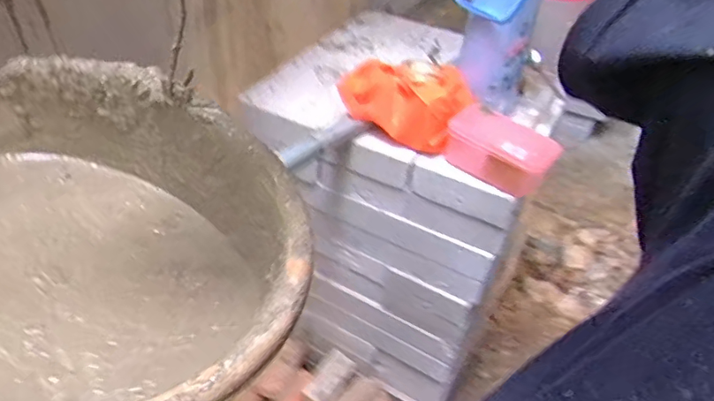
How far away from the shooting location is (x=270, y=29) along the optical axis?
2.172 metres

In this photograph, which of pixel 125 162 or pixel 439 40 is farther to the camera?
pixel 439 40

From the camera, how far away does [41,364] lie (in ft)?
0.907

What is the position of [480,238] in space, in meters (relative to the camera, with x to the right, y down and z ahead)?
(0.229, 0.072, 1.013)

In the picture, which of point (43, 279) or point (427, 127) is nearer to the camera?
point (43, 279)

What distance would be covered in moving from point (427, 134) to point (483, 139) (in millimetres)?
110

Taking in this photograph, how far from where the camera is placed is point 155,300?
0.321 meters

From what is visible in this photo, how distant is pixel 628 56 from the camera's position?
23.7cm

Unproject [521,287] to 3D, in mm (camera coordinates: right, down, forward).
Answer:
(569, 301, 1880)

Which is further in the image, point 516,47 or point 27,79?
point 516,47

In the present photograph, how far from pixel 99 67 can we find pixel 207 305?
17.9cm

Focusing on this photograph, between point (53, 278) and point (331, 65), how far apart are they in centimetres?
100.7

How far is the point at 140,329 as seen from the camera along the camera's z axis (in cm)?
30.3

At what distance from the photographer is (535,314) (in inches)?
69.69

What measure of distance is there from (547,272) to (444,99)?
3.833 feet

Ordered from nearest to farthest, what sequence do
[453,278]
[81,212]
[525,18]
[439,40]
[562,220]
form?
[81,212] < [525,18] < [453,278] < [439,40] < [562,220]

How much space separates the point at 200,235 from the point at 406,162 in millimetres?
671

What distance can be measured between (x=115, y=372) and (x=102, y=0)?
57.62 inches

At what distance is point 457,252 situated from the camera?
105.7 centimetres

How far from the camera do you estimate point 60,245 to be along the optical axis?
342mm

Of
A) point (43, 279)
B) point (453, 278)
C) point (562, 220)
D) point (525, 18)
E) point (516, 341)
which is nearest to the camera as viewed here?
point (43, 279)

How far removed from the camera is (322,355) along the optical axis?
4.802 ft

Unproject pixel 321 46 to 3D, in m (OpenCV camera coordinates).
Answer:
(-0.087, -0.377, 1.330)
